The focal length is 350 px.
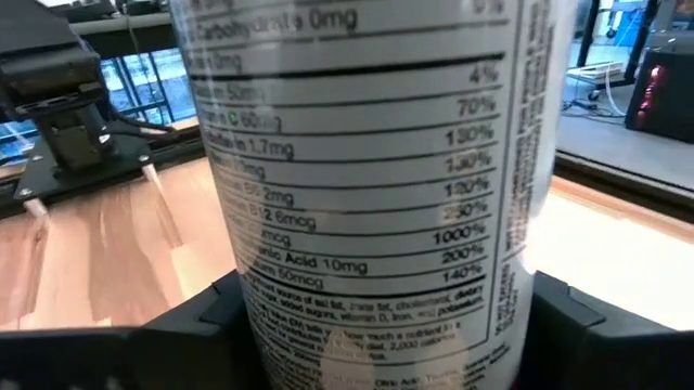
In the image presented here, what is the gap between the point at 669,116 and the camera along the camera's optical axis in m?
2.26

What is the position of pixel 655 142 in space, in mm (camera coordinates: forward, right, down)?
(2276, 1972, -346)

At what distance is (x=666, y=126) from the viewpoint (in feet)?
7.49

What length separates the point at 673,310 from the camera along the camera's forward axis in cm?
19.4

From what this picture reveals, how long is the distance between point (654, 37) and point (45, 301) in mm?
3269

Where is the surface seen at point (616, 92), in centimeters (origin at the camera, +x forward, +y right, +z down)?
(282.4, 213.0, -83.5)

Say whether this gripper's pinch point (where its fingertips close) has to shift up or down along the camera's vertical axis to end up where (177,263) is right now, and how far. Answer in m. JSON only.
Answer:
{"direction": "down", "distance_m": 0.034}

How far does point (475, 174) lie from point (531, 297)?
0.124ft

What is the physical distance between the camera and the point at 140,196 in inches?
14.48

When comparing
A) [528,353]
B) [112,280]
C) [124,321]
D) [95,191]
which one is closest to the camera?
[528,353]

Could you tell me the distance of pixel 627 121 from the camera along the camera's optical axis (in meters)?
2.49

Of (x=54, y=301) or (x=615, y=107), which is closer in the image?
(x=54, y=301)

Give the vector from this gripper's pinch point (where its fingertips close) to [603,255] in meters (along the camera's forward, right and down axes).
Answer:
(0.126, 0.158, 0.022)

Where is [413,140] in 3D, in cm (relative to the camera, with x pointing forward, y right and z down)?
(4.3, 0.7, -0.7)

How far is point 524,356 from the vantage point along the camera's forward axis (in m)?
0.07

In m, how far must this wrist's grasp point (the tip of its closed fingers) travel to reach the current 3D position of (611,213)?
0.25

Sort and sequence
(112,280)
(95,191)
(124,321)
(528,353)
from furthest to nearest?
(95,191) → (112,280) → (124,321) → (528,353)

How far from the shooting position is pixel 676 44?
2.21 metres

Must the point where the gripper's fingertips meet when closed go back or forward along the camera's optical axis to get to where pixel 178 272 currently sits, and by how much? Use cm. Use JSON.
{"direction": "forward", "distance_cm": 15.2}

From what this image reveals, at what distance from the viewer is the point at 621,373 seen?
0.165 feet

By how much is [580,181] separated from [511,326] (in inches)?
12.04

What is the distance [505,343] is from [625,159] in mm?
2643

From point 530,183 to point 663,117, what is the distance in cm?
304.5

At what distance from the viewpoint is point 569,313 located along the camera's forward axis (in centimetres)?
6.3

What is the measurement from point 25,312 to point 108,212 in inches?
4.87

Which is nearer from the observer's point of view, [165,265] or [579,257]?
[579,257]

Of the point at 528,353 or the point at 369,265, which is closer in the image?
the point at 369,265
